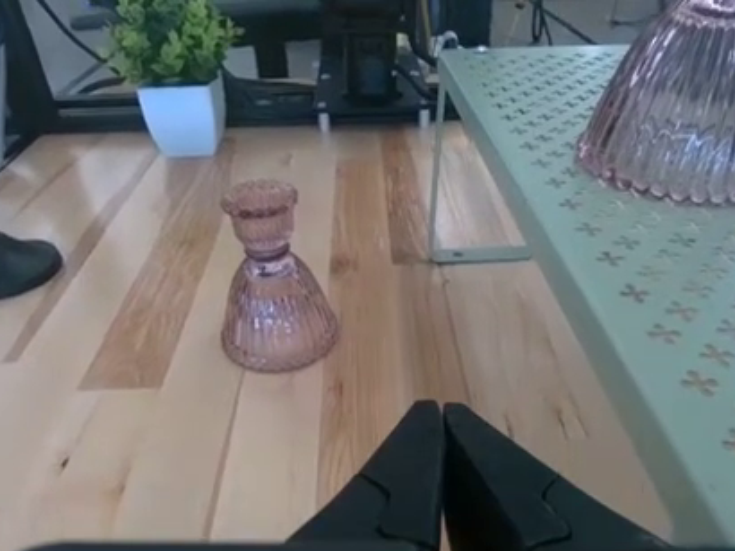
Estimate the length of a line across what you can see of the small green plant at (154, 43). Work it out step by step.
Physical size ≈ 9.8 cm
Opposite edges: (113, 43), (230, 43)
Apparent size = 230 - 113 = 117 px
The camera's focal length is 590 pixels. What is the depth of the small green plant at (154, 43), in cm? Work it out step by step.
Depth = focal length · physical size / apparent size = 590 · 9.8 / 117 = 49.4 cm
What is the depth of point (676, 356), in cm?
12.4
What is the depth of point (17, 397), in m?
0.308
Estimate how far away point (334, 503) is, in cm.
6.7
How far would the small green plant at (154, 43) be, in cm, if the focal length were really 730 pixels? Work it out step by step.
Depth = focal length · physical size / apparent size = 730 · 9.8 / 117 = 61.1 cm
